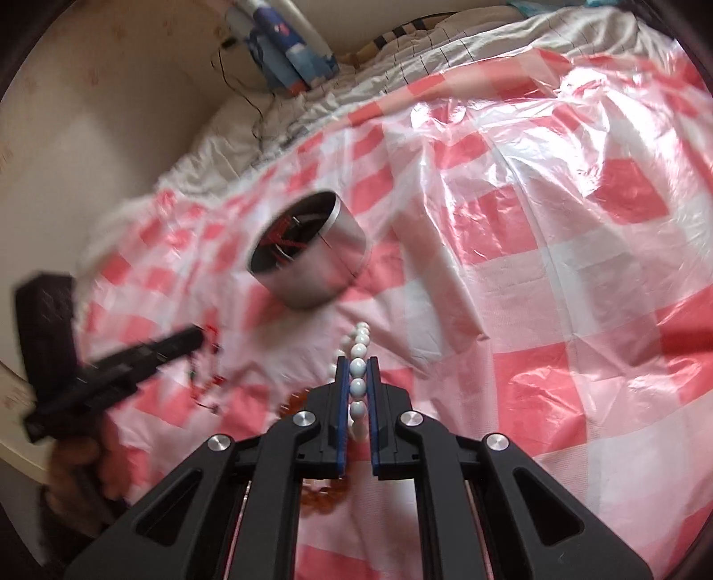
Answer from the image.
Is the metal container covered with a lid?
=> No, the metal container is open at the top.
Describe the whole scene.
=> A dark two-jawed gripper holds a string of white beads above a shiny red and white checked plastic sheet. An open silver metal container and some other beaded strands rest on the sheet, and a hand holding a black device is at the left. Rumpled pale fabric and a plain wall are in the background.
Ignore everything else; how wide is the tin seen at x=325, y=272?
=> Around 3.5 in.
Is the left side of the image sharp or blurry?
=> Rather blurry.
